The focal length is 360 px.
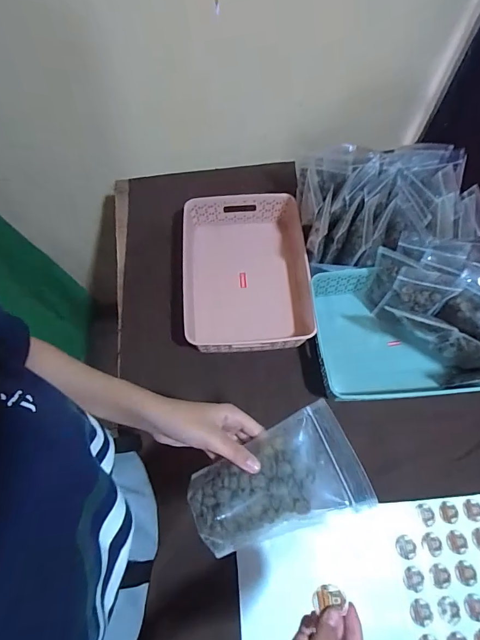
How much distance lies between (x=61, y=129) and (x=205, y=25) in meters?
0.492

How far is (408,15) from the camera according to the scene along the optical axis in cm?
74.0

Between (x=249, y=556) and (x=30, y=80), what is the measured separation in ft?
3.503

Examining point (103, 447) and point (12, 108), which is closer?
point (103, 447)

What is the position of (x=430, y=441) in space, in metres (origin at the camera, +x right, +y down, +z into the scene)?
(0.317, 0.201, 0.608)

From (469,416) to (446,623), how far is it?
298 millimetres

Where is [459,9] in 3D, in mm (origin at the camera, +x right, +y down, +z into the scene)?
(455, -645, 737)

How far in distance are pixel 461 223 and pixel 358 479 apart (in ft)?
1.641

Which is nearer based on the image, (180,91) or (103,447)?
(103,447)

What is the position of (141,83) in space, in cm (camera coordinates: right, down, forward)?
(-23.2, -55.6, 83.4)

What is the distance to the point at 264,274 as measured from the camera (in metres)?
0.743

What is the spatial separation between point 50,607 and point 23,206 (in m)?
1.171

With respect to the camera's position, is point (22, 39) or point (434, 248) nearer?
point (434, 248)

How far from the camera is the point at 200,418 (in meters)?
0.367

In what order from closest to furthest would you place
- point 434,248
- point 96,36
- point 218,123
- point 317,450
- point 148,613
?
point 317,450 → point 148,613 → point 434,248 → point 96,36 → point 218,123

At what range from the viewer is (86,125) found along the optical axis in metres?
0.948

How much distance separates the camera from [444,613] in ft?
1.690

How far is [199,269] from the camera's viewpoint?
2.436 feet

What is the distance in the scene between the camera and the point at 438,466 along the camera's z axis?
0.592 metres

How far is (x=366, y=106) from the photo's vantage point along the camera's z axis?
0.944 m

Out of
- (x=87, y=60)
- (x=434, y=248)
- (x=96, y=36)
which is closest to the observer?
(x=434, y=248)

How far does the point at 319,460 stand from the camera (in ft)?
1.175

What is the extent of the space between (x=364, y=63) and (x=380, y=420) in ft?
2.654
